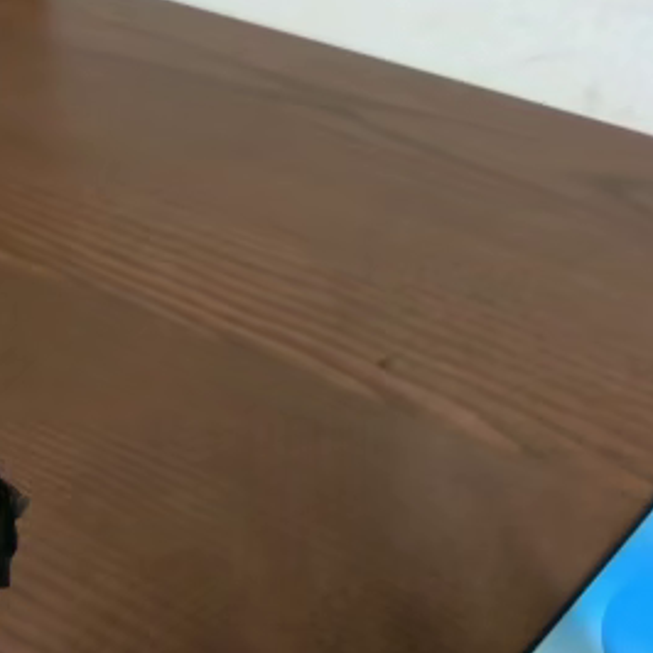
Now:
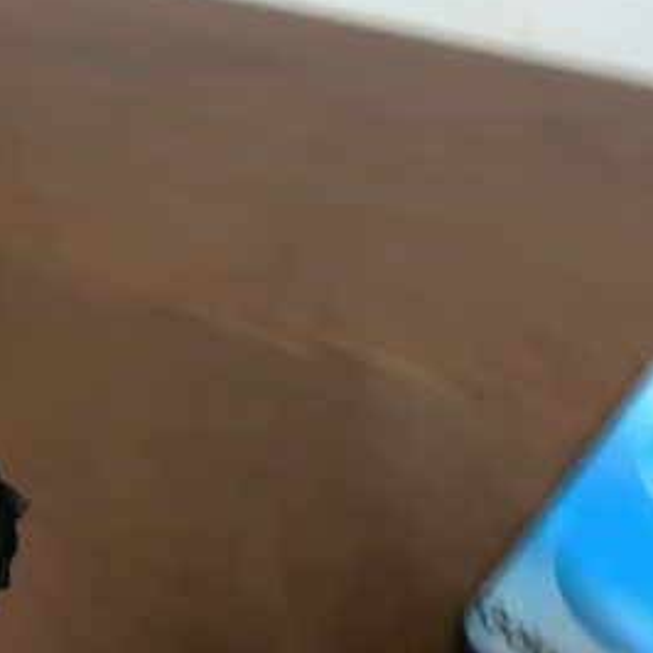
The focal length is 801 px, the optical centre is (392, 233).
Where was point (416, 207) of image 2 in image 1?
[477, 259]
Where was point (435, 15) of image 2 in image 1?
[503, 71]
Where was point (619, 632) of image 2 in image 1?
out of view
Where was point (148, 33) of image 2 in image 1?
[226, 66]
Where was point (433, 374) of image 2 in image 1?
[487, 426]
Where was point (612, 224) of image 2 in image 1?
out of view
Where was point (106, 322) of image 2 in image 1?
[176, 346]
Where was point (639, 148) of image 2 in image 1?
out of view
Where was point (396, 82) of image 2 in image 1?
[462, 133]
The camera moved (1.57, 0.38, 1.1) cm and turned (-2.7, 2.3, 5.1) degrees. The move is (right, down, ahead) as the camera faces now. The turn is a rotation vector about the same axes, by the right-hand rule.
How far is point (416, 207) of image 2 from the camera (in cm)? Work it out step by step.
Match in image 1: (477, 259)
Lens distortion: small
With the camera's turn undone = (477, 259) rotated by (2.7, -2.3, -5.1) degrees = (445, 215)
Parallax in x = 445 - 416 = 29 px
Pixels from centre = 445 - 392 = 53 px
Depth = (focal length * move right - pixels from centre * move ahead) / parallax = (801 * 1.57 - 53 * 1.1) / 29 = (1257.57 - 58.3) / 29 = 1199.27 / 29 = 41.4 cm
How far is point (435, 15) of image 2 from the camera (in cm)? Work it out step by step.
Match in image 1: (503, 71)
Lens distortion: small
With the camera's turn undone = (503, 71) rotated by (2.7, -2.3, -5.1) degrees = (455, 24)
Parallax in x = 455 - 435 = 20 px
Pixels from centre = 455 - 392 = 63 px
Depth = (focal length * move right - pixels from centre * move ahead) / parallax = (801 * 1.57 - 63 * 1.1) / 20 = (1257.57 - 69.3) / 20 = 1188.27 / 20 = 59.4 cm
